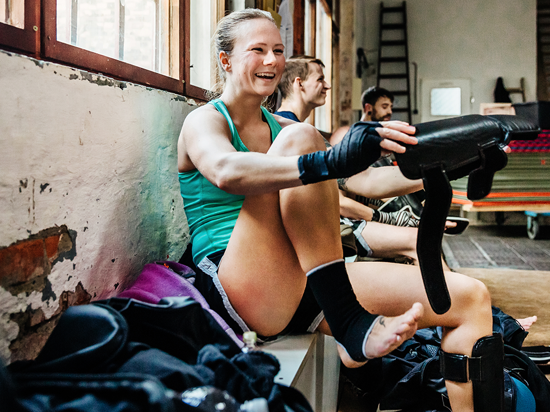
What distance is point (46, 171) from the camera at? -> 113.3 centimeters
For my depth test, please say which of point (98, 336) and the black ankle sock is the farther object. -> The black ankle sock
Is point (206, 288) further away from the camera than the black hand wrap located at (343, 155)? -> Yes
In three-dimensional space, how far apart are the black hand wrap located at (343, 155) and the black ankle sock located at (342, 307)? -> 30.2 centimeters
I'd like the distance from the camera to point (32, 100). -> 109.6 centimeters
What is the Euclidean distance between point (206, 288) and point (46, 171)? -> 39.9 centimeters
